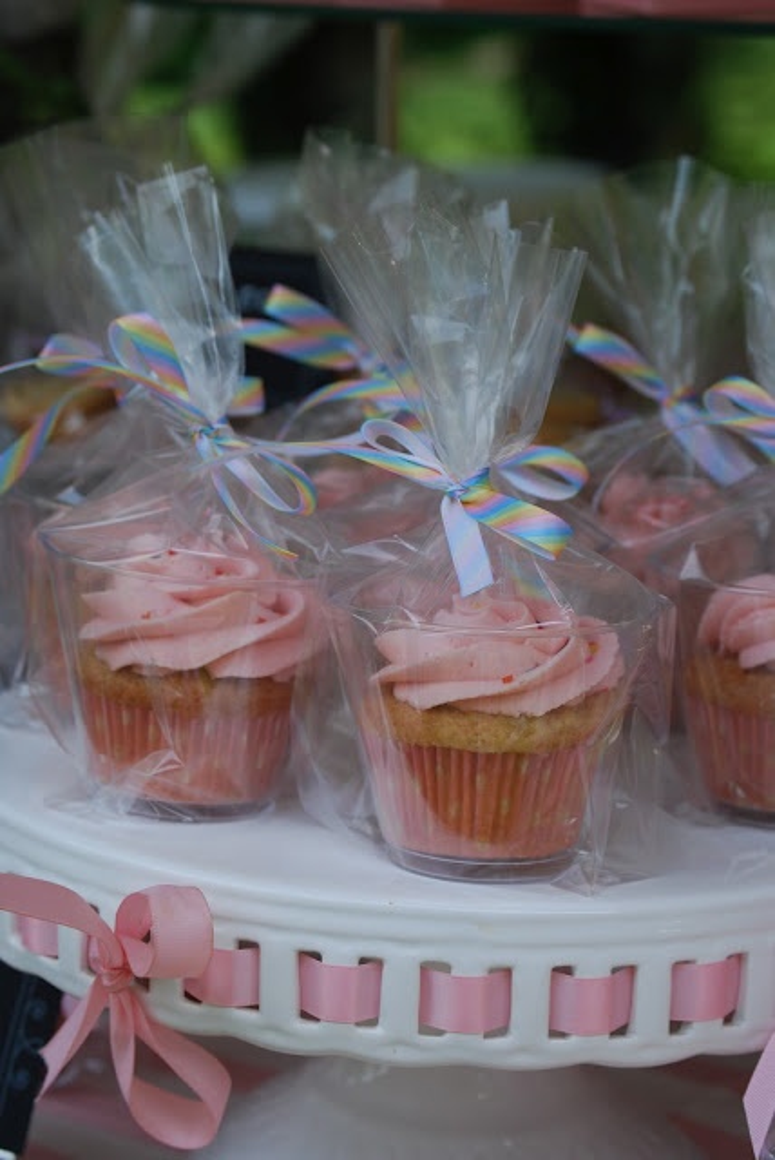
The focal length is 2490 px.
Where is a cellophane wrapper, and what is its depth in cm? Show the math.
Position in the image: (509, 629)
Edge pixels: (444, 205), (509, 874)
Size in pixels = sqrt((509 - 444)**2 + (874 - 205)**2) = 672 px
Actual size ~ 19.0 cm
Distance = focal length * actual size / size in pixels = 2490 * 19.0 / 672 = 70.4 cm
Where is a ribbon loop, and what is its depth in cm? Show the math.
Position in the image: (464, 501)
Edge pixels: (361, 432), (553, 557)
Size in pixels = sqrt((553 - 361)**2 + (557 - 432)**2) = 229 px
Actual size ~ 6.5 cm
Distance = focal length * actual size / size in pixels = 2490 * 6.5 / 229 = 70.7 cm
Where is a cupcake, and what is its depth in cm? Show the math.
Position in the image: (489, 733)
Edge pixels: (428, 870), (547, 602)
Size in pixels = sqrt((547 - 428)**2 + (870 - 602)**2) = 293 px
Actual size ~ 8.2 cm
Distance = focal length * actual size / size in pixels = 2490 * 8.2 / 293 = 69.7 cm
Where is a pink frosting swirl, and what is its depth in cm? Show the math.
Position in the image: (500, 657)
Edge pixels: (388, 660), (620, 653)
Size in pixels = sqrt((620 - 388)**2 + (660 - 653)**2) = 232 px
Actual size ~ 6.4 cm
Distance = focal length * actual size / size in pixels = 2490 * 6.4 / 232 = 68.7 cm
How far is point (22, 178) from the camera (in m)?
0.88
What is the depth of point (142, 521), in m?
0.76
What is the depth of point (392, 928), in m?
0.67
